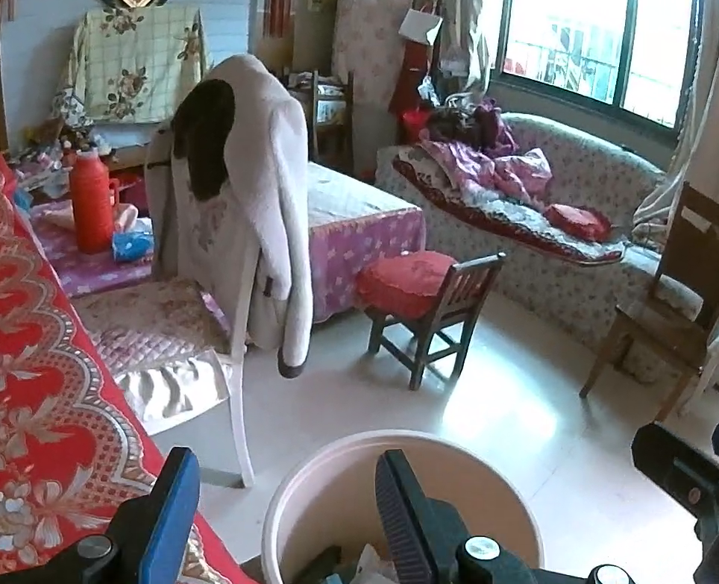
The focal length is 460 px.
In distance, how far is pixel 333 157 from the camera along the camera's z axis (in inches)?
134.72

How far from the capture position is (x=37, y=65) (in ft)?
6.481

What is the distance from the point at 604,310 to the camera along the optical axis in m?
1.947

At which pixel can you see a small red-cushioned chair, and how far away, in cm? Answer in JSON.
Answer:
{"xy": [430, 303], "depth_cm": 145.6}

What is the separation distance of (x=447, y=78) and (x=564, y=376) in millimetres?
2328

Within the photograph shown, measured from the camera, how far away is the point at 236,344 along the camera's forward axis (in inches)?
36.84

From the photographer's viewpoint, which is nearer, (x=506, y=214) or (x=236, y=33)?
(x=506, y=214)

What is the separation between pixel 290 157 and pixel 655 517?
5.158ft

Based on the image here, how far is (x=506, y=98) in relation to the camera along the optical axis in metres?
3.178

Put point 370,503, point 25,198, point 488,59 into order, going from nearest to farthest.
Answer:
point 370,503, point 25,198, point 488,59

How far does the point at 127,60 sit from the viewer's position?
2298 mm

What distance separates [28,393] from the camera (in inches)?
14.35

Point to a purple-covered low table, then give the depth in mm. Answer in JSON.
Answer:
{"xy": [359, 223], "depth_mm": 1767}

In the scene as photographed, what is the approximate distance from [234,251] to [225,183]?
154 mm

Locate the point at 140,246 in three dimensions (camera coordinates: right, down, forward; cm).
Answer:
(-64.1, -14.9, 125.3)

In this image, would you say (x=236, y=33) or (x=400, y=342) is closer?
(x=400, y=342)

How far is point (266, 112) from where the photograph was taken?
0.720m

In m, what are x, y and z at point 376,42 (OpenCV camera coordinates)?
(0.192, -1.894, 3.122)

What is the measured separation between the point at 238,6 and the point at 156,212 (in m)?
2.477

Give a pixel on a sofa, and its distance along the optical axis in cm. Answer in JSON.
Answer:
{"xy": [594, 166], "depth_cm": 246.3}

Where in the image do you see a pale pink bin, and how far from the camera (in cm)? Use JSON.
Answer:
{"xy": [292, 506], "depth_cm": 40.2}
